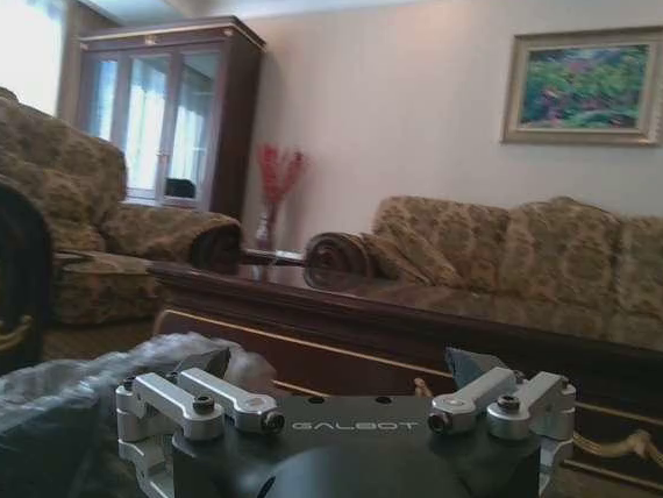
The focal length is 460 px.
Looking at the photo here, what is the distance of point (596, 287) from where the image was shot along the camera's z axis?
222.4 cm

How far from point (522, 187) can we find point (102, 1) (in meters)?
3.457

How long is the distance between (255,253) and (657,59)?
2.358 meters

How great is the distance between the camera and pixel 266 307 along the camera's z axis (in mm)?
896

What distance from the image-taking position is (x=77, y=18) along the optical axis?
3676 mm

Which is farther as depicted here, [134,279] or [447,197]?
[447,197]

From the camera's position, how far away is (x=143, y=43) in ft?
10.996

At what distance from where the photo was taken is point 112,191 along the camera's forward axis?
2.016 meters

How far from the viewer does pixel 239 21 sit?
3.074 metres

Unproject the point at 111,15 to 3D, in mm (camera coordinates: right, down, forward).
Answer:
(-1874, -1984, 3779)

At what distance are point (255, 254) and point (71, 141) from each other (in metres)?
0.974

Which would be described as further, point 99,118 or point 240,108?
point 99,118

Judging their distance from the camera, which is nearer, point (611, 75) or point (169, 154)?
point (611, 75)

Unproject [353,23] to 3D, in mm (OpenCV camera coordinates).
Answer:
(147, -1565, 3159)

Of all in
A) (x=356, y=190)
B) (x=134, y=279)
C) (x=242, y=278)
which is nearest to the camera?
(x=242, y=278)

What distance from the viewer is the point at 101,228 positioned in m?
1.910

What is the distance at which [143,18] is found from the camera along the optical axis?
3.704 metres

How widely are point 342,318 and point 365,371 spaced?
10.5cm

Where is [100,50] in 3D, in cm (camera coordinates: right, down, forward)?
(-184.7, -158.8, 355.4)

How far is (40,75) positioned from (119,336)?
3067mm

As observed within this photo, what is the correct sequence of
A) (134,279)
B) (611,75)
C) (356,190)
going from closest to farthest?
(134,279), (611,75), (356,190)

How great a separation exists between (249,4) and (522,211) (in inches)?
102.37

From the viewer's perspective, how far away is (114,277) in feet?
4.363
